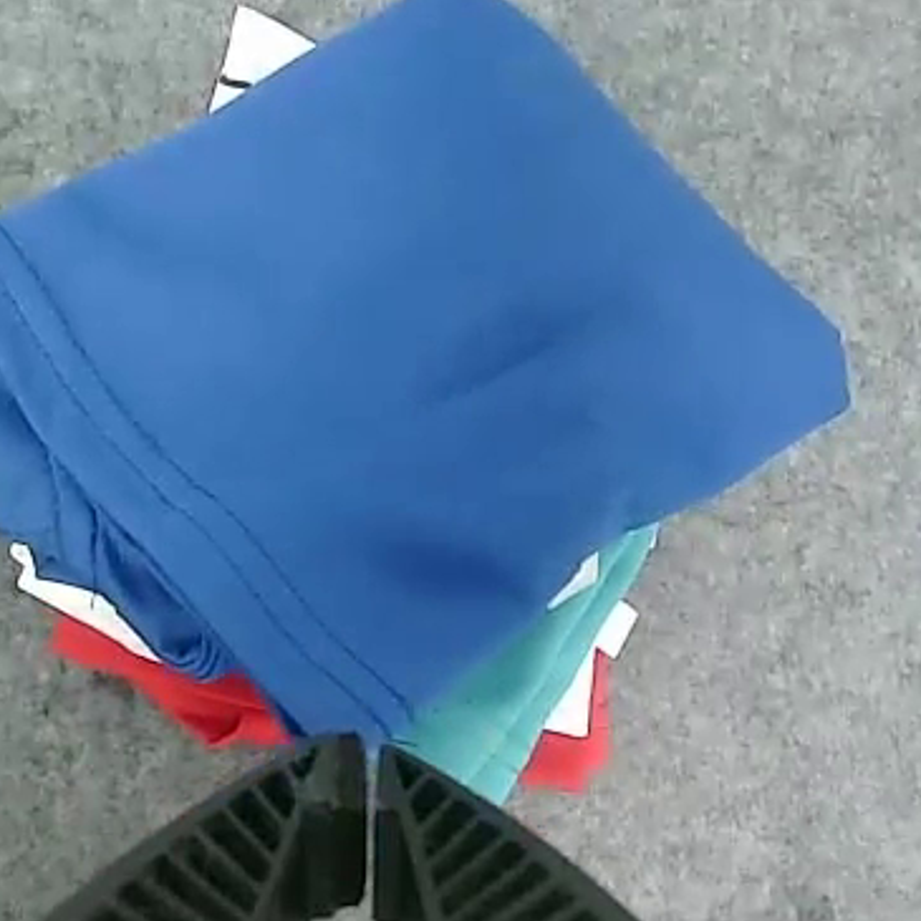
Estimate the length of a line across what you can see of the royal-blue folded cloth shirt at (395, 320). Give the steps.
Actual span ≈ 17.1 cm
Edges: (47, 574), (645, 140)
Span in pixels = √((645 - 47)² + (574 - 140)²) = 739 px
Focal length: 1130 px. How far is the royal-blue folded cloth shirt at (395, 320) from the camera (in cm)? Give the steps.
Depth = focal length × actual span / span in pixels = 1130 × 17.1 / 739 = 26.1 cm
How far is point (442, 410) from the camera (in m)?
0.247
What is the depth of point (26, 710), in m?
0.290
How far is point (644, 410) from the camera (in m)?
0.250
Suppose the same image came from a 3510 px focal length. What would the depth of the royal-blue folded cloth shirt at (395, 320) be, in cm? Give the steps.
Depth = focal length × actual span / span in pixels = 3510 × 17.1 / 739 = 81.2 cm
